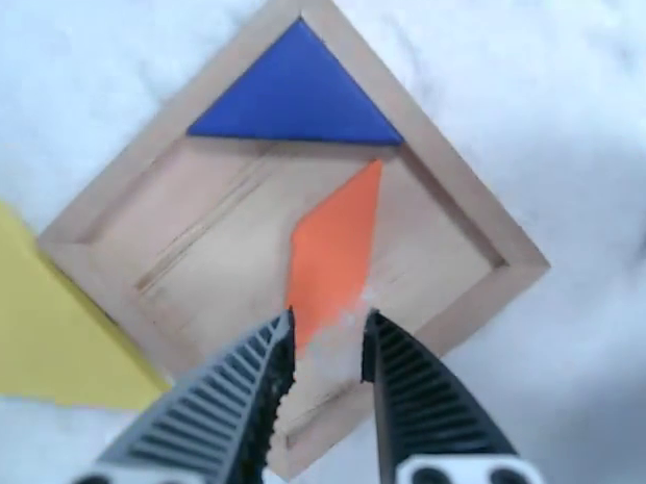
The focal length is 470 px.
From where this photo was taken, how far away is the tray at [452, 180] in mm?
=> It's about 142 millimetres away.
From where this photo was taken, how far away is the blue triangle at [295, 98] in mm?
=> It's about 134 millimetres away.
From where this photo was taken, how far away is the orange parallelogram at [332, 244] in mm?
=> It's about 150 millimetres away.
From where this photo was taken, how far away is pixel [380, 125] in mm?
=> It's about 136 millimetres away.
